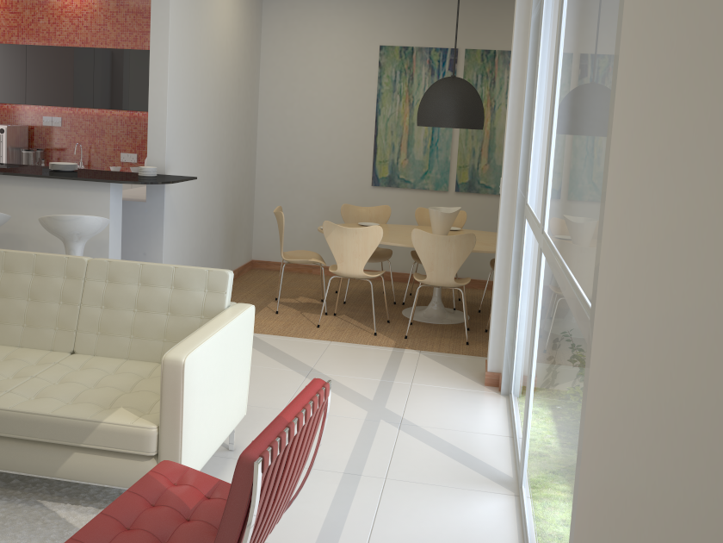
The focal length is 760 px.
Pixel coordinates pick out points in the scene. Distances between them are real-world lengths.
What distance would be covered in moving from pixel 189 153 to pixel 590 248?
16.2 feet

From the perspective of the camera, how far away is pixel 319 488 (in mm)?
3682

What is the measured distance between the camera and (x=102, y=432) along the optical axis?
10.5 ft

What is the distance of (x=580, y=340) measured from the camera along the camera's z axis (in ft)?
7.12

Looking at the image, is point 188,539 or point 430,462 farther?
point 430,462

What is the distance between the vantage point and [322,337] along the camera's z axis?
614 centimetres

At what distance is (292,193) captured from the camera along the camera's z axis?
8405mm

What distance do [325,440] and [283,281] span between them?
157 inches

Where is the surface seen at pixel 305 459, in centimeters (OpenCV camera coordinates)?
(-20, 66, 275)

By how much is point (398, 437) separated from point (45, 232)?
306 centimetres

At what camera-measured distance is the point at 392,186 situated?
26.9 feet

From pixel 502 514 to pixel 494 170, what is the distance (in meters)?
5.00

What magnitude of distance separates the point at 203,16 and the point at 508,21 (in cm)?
318

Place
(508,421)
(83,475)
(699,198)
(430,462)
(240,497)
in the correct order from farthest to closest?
(508,421) > (430,462) > (83,475) > (240,497) > (699,198)

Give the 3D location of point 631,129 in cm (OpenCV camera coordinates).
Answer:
(46, -24, 129)

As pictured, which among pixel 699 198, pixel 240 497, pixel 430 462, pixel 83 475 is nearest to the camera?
pixel 699 198

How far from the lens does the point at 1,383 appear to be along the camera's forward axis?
3.52 m

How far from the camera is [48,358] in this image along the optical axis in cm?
389

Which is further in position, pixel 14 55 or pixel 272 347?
pixel 14 55

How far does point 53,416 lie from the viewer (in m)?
3.22

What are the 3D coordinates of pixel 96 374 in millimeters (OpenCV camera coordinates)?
(-1273, 492, 3704)

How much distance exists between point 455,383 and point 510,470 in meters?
1.28

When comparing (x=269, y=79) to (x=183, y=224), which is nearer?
(x=183, y=224)
